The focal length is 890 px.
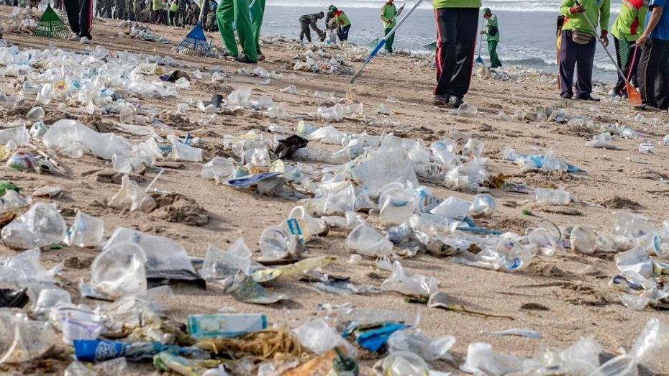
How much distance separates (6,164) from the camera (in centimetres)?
347

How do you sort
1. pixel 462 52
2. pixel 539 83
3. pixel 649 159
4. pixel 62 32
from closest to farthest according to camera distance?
pixel 649 159 → pixel 462 52 → pixel 62 32 → pixel 539 83

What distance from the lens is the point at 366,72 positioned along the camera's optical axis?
37.6 feet

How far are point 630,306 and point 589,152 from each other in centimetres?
322

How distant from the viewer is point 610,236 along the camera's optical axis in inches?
136

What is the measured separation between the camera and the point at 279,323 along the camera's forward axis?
7.16ft

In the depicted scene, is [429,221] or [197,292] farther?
[429,221]

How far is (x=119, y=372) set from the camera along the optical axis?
1.80 metres

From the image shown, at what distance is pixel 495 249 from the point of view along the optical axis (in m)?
3.05

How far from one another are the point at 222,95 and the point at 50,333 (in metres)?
4.38

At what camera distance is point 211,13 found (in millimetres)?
24992

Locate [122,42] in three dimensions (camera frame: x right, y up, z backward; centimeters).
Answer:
(-247, 170, -1016)

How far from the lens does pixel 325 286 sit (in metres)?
2.54

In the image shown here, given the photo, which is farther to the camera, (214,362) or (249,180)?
(249,180)

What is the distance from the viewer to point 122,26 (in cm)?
1335

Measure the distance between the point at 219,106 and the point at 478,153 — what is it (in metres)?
1.68

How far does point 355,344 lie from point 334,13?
20.3m

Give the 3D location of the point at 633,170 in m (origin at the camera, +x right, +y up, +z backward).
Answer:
(1.74, 0.11, -5.26)

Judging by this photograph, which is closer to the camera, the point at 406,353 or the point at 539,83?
the point at 406,353

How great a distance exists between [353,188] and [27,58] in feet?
13.9

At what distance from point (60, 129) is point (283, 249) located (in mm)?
1576

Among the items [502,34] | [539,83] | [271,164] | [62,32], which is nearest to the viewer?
[271,164]

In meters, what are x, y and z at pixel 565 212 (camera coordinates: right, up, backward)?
(1.01, -0.10, -3.95)
